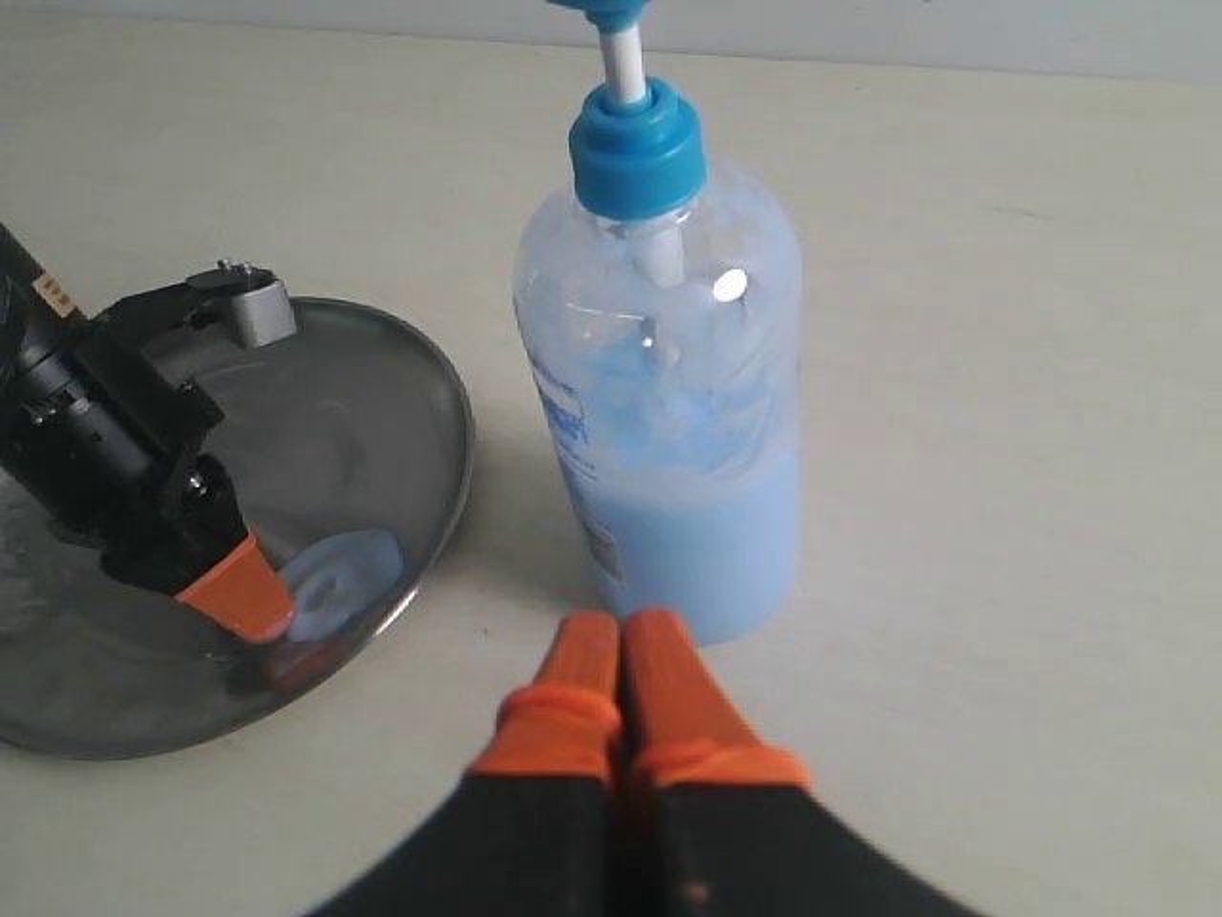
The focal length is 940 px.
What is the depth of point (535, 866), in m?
0.067
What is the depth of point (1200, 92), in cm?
55.6
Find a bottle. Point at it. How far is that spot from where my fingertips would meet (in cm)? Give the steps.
Where the fingertips would meet: at (620, 686), depth ≈ 12.0 cm
Bottle: at (659, 268), depth ≈ 24.9 cm
Ahead = object depth − fingertip depth = 24.9 − 12.0 = 12.9 cm
Right of the fingertips ≈ 1.2 cm
Down from the fingertips ≈ -7.4 cm
Distance = √(ahead² + right² + down²) = √(12.9² + 1.2² + (-7.4)²) = 14.9 cm
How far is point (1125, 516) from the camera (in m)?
0.392
